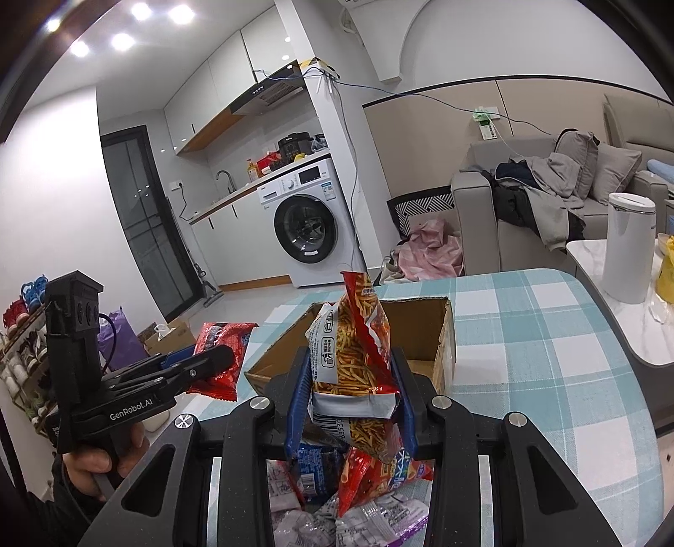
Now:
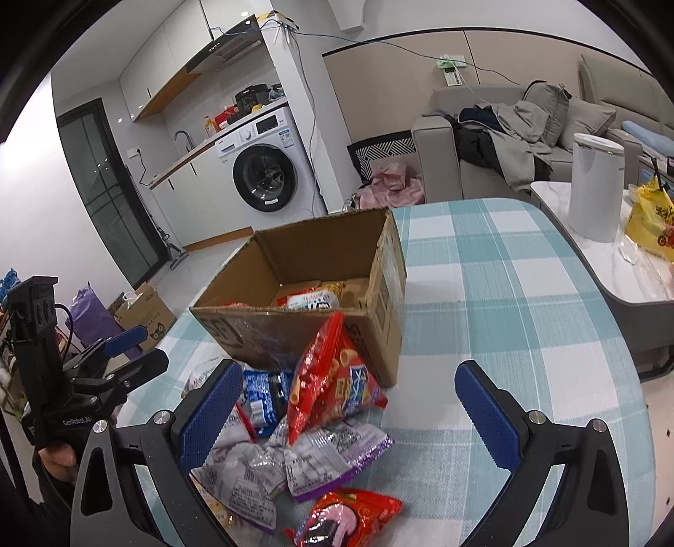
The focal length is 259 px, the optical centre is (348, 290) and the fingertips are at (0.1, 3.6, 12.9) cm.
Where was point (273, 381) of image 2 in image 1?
[326, 456]
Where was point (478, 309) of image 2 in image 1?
[520, 391]
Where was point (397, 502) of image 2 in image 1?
out of view
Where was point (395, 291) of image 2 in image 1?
[448, 377]
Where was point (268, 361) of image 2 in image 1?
[322, 435]
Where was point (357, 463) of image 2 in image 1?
[403, 534]
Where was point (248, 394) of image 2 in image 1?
[300, 466]
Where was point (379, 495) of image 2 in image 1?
out of view
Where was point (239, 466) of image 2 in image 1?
[291, 533]
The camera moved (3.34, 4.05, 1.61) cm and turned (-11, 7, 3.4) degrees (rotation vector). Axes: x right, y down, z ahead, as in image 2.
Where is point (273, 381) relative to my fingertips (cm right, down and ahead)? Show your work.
Same point in image 1: (326, 456)
Lens distortion: too large to triangulate
Estimated depth ~ 25.6 cm
Right of the camera ~ -8.0 cm
Down from the camera ~ 9.6 cm
Offset = (right, down, depth) - fingertips = (-8.0, 9.6, 25.6) - (0.1, 3.6, 12.9) = (-8.1, 6.0, 12.7) cm
Between the fingers? no
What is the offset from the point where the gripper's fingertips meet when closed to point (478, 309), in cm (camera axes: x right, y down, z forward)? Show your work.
Same point in image 1: (520, 391)
Lens distortion: too large to triangulate
Estimated depth ~ 29.6 cm
Right of the camera ~ 16.3 cm
Down from the camera ~ 2.4 cm
Offset = (right, down, depth) - fingertips = (16.3, 2.4, 29.6) - (0.1, 3.6, 12.9) = (16.2, -1.2, 16.7) cm
Between the fingers? no
